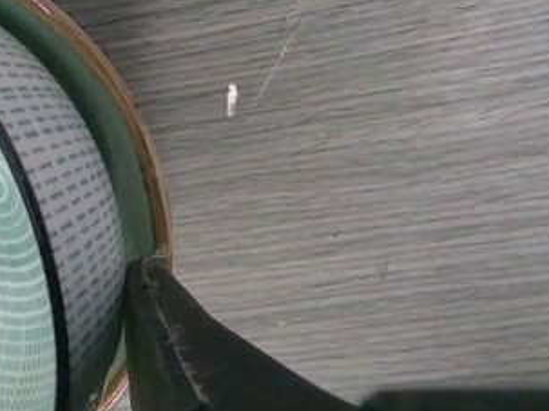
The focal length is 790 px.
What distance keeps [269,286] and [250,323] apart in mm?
12

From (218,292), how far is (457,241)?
6.2 cm

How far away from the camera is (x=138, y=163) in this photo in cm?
13.9

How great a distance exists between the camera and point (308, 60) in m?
0.197

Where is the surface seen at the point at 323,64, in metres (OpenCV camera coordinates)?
(0.011, -0.034, 0.198)

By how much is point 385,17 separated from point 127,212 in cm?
8.7

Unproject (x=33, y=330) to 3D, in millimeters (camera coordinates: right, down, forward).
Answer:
(-47, 25, 148)

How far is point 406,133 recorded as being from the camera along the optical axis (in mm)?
206

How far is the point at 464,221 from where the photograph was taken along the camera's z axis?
21.5 cm

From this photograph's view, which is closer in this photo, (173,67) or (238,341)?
(238,341)

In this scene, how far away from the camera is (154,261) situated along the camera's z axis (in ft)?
0.448

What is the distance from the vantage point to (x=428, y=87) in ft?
0.662

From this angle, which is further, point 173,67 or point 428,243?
point 428,243

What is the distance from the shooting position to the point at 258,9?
192 millimetres

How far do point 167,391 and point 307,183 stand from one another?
129 mm

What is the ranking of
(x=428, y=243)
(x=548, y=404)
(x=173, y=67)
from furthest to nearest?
(x=428, y=243)
(x=173, y=67)
(x=548, y=404)

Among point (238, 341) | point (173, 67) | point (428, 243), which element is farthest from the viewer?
point (428, 243)

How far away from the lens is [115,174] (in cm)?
13.9

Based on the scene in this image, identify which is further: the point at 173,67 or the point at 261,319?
the point at 261,319

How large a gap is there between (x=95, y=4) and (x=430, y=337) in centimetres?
12.5

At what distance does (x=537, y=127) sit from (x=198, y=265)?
3.51 inches

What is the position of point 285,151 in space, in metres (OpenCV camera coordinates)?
(0.002, -0.014, 0.206)

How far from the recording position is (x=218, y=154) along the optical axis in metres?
0.205
